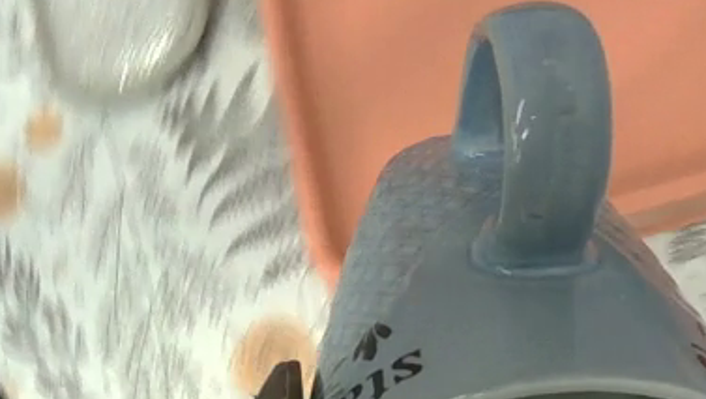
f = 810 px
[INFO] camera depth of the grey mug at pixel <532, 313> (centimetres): 10
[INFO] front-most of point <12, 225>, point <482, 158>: point <482, 158>
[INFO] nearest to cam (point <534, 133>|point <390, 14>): point <534, 133>
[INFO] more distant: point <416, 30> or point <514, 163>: point <416, 30>
